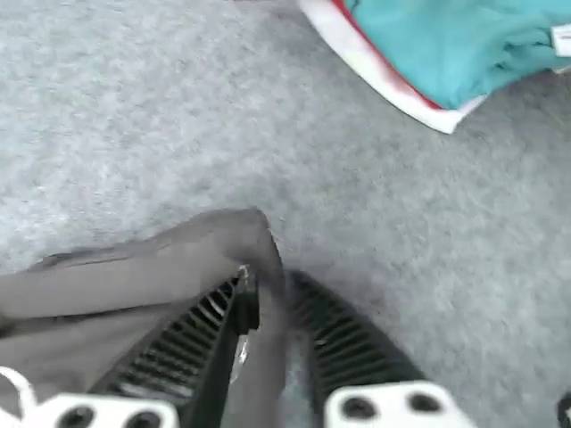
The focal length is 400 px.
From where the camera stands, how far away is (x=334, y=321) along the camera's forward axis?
101 millimetres

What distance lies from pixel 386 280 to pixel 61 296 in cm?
17.3

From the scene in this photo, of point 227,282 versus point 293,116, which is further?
point 293,116

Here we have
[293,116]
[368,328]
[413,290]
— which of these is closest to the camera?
[368,328]

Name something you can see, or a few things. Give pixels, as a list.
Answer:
- olive shirt [135, 276]

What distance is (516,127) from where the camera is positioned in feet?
0.857

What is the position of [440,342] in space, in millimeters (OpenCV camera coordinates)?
(87, 70, 218)

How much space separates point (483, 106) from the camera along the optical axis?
26.6 cm

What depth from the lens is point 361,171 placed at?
251 millimetres

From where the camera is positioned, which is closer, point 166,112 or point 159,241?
point 159,241

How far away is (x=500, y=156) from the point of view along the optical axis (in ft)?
0.833

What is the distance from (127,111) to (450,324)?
0.774ft

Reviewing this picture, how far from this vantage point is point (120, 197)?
0.817ft

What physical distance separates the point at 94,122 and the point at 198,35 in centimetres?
9.5

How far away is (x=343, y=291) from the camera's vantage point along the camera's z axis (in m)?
0.227

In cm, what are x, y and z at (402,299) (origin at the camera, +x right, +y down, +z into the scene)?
(7.0, 4.9, 22.5)

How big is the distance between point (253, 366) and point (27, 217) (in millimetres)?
163

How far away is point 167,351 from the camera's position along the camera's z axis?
0.298 feet
